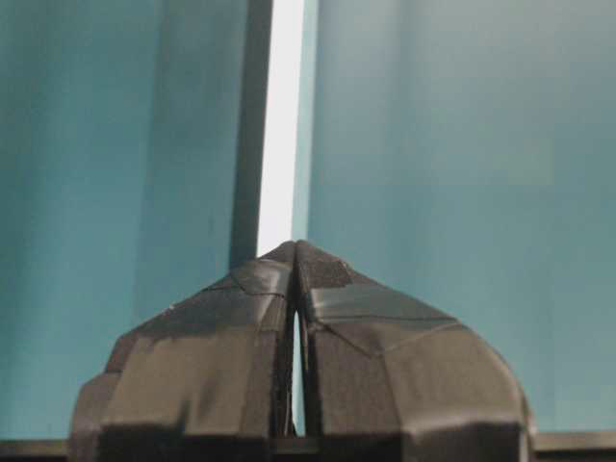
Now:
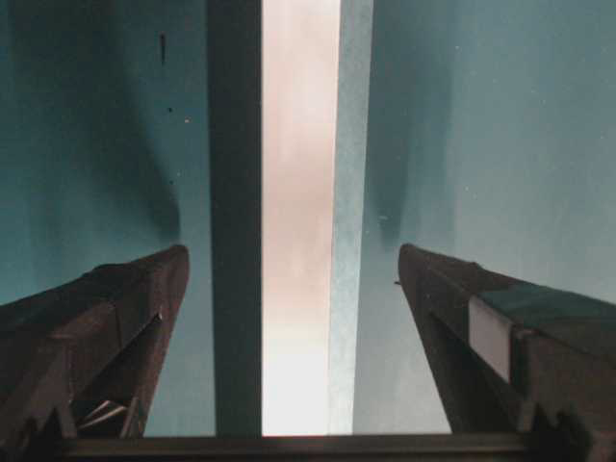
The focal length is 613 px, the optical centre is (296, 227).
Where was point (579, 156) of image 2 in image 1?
[410, 262]
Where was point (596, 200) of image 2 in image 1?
[421, 285]
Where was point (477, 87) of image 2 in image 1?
[359, 227]
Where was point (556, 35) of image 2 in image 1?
[394, 205]
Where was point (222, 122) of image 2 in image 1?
[236, 237]
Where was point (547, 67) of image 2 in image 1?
[391, 220]
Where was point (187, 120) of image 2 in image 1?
[219, 235]
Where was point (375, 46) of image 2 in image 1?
[310, 206]
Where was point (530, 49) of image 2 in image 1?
[383, 211]
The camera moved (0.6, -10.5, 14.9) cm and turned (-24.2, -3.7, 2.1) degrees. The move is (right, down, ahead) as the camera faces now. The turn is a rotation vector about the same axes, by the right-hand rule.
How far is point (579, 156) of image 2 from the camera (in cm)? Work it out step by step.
Same point in image 1: (410, 262)
Lens distortion: small
Corrected for the turn = (410, 262) rotated by (24.2, 3.7, -2.1) degrees = (458, -15)
Disparity in y = -15 − 156 = -171 px
Pixels from centre = -15 − 227 = -242 px
Depth = (focal length × move down − pixels from centre × move ahead) ÷ disparity = (613 × (-10.5) − (-242) × 14.9) ÷ (-171) = (-6436.5 − (-3605.8)) ÷ (-171) = -2830.7 ÷ (-171) = 16.6 cm
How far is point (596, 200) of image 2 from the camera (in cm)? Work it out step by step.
Same point in image 1: (421, 285)
Lens distortion: small
Corrected for the turn = (421, 285) rotated by (24.2, 3.7, -2.1) degrees = (469, 11)
Disparity in y = 11 − 200 = -189 px
Pixels from centre = 11 − 227 = -216 px
Depth = (focal length × move down − pixels from centre × move ahead) ÷ disparity = (613 × (-10.5) − (-216) × 14.9) ÷ (-189) = (-6436.5 − (-3218.4)) ÷ (-189) = -3218.1 ÷ (-189) = 17.0 cm
